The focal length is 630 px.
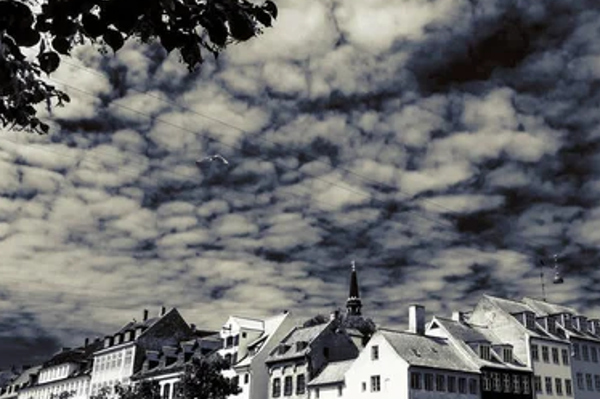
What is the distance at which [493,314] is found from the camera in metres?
66.9

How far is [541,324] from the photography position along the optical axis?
65510 millimetres

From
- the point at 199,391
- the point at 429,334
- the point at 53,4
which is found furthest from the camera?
the point at 429,334

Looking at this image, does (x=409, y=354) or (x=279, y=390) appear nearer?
(x=409, y=354)

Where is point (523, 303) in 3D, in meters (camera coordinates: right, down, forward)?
(25.23, 11.77, 69.76)

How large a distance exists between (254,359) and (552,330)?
32030 mm

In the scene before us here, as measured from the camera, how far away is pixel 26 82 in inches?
260

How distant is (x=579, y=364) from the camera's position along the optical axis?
6679 centimetres

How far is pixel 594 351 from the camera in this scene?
6945 centimetres

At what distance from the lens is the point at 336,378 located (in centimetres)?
5874

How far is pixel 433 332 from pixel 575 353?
18228 millimetres

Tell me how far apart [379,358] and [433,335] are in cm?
849

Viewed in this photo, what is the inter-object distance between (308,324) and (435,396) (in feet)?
83.0

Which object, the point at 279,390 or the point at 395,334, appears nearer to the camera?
the point at 395,334

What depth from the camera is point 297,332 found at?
6903 cm

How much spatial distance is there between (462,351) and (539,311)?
49.8 ft

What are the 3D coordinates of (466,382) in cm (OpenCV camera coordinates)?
(1457, 1598, 5500)

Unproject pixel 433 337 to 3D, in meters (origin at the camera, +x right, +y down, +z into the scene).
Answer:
(12.50, 12.80, 58.53)

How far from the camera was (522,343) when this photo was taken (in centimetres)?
6195

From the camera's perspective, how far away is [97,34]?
14.0ft

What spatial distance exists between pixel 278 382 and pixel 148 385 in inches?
577

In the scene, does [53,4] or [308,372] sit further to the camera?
[308,372]

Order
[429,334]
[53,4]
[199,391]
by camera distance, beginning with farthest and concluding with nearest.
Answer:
[429,334] → [199,391] → [53,4]
